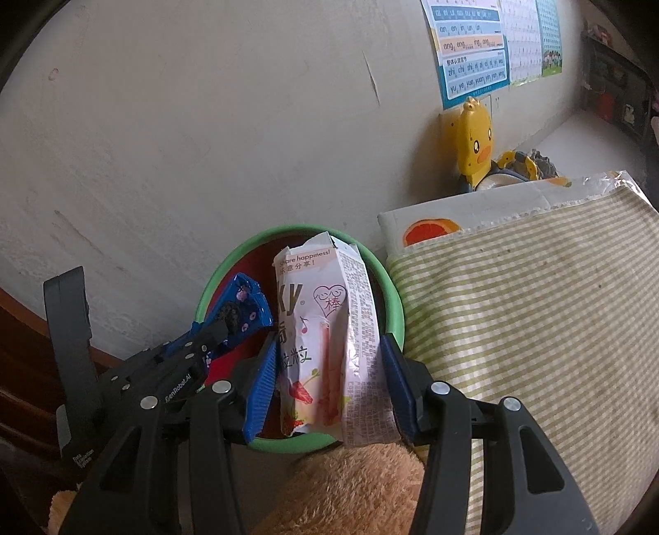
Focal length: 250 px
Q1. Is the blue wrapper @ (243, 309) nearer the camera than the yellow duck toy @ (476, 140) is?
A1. yes

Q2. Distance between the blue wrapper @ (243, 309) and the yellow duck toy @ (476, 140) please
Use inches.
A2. roughly 25.1 inches

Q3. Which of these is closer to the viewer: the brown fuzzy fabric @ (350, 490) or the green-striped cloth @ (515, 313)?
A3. the brown fuzzy fabric

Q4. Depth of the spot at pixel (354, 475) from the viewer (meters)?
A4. roughly 0.128 meters

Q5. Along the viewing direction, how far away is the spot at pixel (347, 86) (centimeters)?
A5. roughly 35.9 centimeters

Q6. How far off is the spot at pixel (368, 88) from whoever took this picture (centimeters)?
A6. roughly 37.7 centimeters

